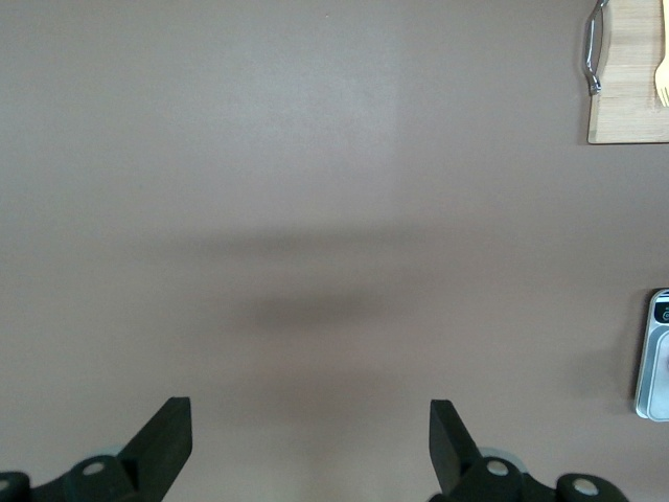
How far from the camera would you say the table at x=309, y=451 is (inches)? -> 23.3 in
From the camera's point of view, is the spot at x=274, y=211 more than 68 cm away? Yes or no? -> No
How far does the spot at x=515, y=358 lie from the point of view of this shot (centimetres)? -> 58.1 cm
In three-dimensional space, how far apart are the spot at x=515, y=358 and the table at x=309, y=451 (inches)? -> 13.0 in
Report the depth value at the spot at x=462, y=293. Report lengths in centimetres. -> 55.3 cm
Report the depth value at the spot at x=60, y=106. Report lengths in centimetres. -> 46.6 cm
